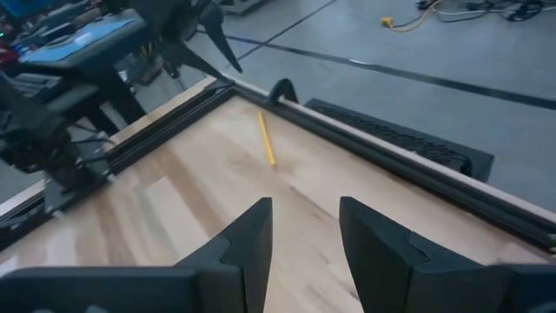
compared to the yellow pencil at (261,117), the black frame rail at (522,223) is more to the right in this shot.
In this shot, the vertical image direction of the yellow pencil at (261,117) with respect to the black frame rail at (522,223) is up.
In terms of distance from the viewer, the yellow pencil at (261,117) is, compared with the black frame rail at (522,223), farther.
